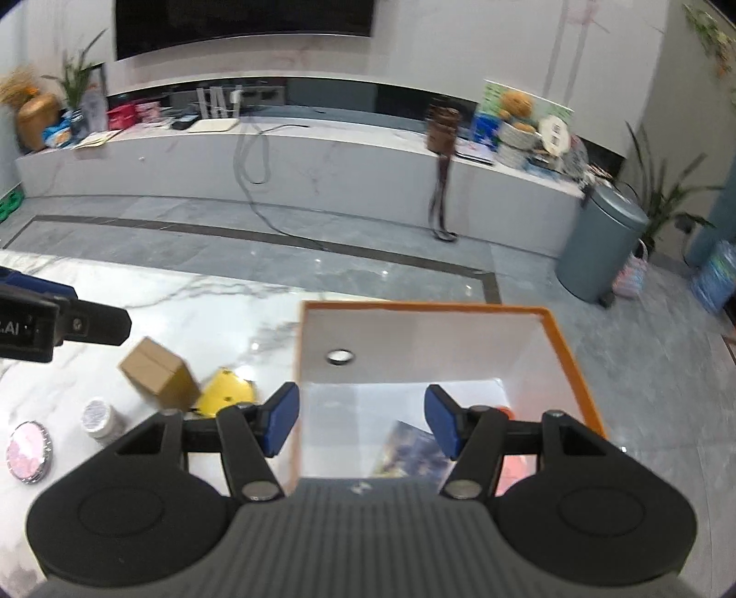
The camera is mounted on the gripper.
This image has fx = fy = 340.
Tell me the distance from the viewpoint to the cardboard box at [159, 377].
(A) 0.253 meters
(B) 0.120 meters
A
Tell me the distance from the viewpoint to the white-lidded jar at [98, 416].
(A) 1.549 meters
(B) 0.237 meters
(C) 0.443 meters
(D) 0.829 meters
B
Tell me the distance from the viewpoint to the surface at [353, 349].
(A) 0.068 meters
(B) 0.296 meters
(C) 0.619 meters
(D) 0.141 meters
B
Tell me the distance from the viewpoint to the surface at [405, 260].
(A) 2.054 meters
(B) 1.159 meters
B
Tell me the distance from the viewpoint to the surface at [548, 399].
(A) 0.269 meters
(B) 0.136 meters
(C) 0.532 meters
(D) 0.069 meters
A
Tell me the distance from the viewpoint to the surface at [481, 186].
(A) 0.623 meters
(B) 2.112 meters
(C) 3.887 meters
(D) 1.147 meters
D
